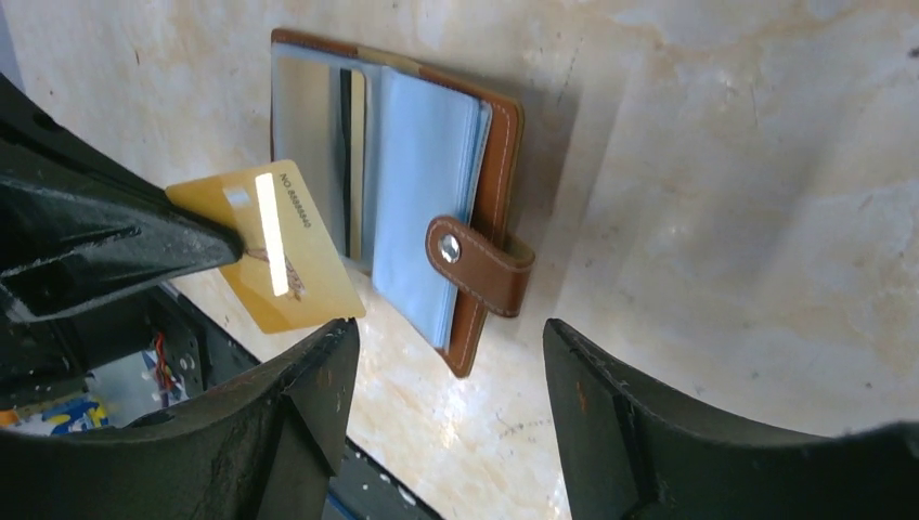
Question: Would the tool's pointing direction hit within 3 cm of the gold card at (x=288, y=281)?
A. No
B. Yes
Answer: A.

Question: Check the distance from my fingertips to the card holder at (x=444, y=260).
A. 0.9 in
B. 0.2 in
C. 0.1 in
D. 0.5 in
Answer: A.

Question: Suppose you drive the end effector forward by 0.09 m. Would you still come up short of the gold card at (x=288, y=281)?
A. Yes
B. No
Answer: B.

